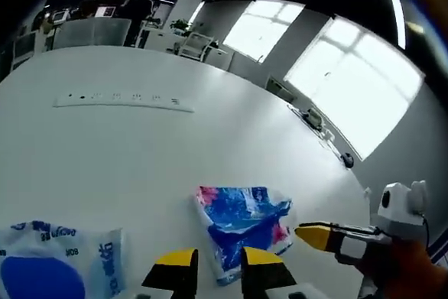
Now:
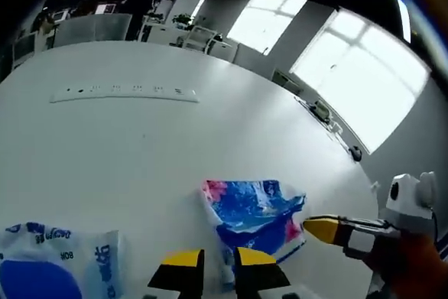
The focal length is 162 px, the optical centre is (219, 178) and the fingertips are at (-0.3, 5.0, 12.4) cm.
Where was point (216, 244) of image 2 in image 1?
[208, 244]
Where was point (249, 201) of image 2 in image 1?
[238, 206]
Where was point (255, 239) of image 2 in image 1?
[244, 240]
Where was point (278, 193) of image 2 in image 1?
[266, 199]
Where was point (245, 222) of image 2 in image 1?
[233, 224]
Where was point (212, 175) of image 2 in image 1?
[207, 181]
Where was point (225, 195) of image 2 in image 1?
[217, 200]
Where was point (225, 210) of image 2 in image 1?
[216, 213]
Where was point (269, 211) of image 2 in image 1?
[257, 215]
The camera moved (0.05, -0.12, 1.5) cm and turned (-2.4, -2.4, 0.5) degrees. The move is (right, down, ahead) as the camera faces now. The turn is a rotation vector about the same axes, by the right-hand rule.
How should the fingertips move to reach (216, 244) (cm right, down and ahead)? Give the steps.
Match in image 1: (208, 244)
Lens distortion: small
Corrected for the turn = (208, 244) rotated by (2.4, 2.4, -0.5) degrees = (215, 236)
Parallax in y = 236 - 244 = -8 px, too small to triangulate
Depth: about 14.5 cm
Right of the camera: about -0.3 cm
Down from the camera: about 6.3 cm
Offset = (right, down, depth) - fingertips = (-0.3, 6.3, 14.5) - (-0.3, 5.0, 12.4) = (0.0, 1.3, 2.1) cm
If I closed now, would that point be between the fingertips? no
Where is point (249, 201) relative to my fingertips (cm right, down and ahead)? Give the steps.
Match in image 1: (238, 206)
Lens distortion: small
Corrected for the turn = (238, 206) rotated by (2.4, 2.4, -0.5) degrees = (245, 199)
Parallax in x = 245 - 249 = -4 px, too small to triangulate
Depth: about 18.1 cm
Right of the camera = (x - centre x) * depth / focal length = (249 - 219) * 18.1 / 162 = 3.4 cm
Down from the camera = (y - centre y) * depth / focal length = (201 - 178) * 18.1 / 162 = 2.6 cm
Offset = (right, down, depth) - fingertips = (3.4, 2.6, 18.1) - (-0.3, 5.0, 12.4) = (3.7, -2.4, 5.7) cm
If I closed now, would that point be between the fingertips? no
